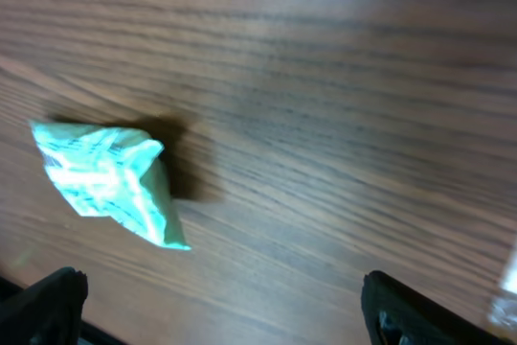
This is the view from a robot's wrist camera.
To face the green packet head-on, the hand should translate 7.3 cm left and 0.1 cm up.
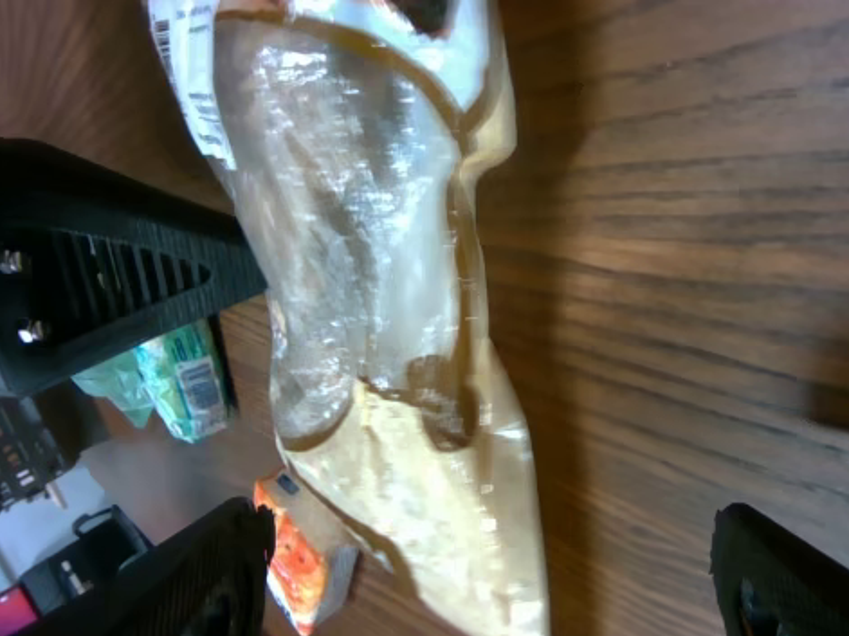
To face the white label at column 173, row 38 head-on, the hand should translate 7.5 cm left and 7.5 cm up.
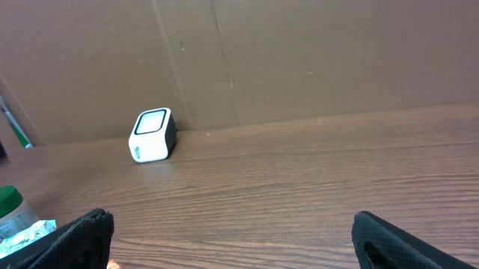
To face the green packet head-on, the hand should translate 30.4 cm left and 21.7 cm down.
